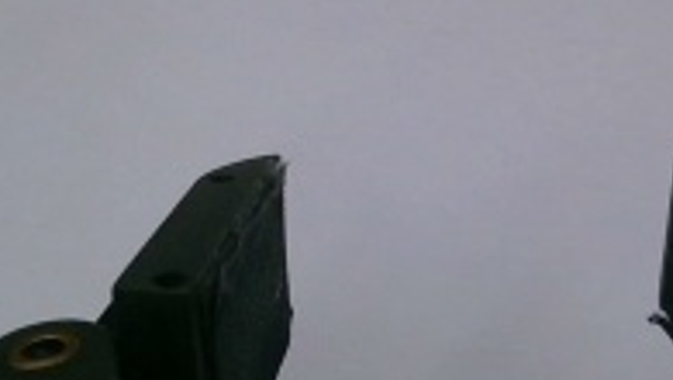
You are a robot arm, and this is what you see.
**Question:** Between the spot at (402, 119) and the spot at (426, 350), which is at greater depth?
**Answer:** the spot at (402, 119)

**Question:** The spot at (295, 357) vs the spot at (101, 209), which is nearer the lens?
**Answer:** the spot at (295, 357)

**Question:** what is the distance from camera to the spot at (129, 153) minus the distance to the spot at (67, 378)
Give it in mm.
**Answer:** 156 millimeters

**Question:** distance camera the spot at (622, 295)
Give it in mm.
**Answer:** 188 millimeters

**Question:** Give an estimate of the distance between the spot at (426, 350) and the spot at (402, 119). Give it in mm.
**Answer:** 79 millimeters

